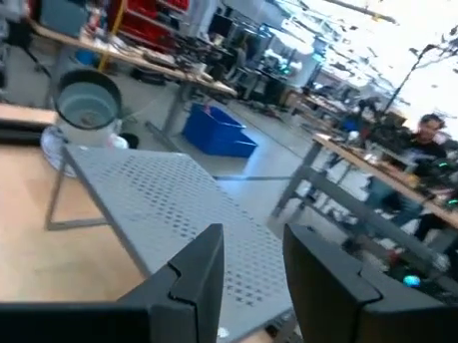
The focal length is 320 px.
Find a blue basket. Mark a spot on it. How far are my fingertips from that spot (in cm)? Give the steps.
Where the fingertips would meet: at (252, 236), depth ≈ 10.9 cm
Blue basket: at (212, 133), depth ≈ 327.7 cm
Ahead = object depth - fingertip depth = 327.7 - 10.9 = 316.8 cm
Right of the fingertips ≈ -10.3 cm
Down from the fingertips ≈ -50.6 cm
Total distance = √(ahead² + right² + down²) = √(316.8² + (-10.3)² + (-50.6)²) = 321.0 cm
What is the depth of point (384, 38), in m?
4.269
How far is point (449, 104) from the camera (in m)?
3.171
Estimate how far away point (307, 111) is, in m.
4.846
